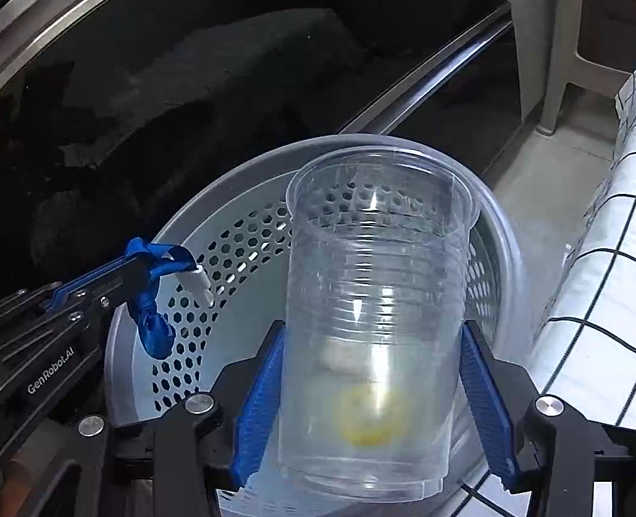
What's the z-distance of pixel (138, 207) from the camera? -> Estimated at 30.2 centimeters.
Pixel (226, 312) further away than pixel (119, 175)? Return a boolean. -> true
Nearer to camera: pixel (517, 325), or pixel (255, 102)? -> pixel (517, 325)
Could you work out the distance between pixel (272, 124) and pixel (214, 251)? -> Just about 13.4 centimeters.
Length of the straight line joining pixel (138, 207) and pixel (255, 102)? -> Straight line: 14.1 centimeters.
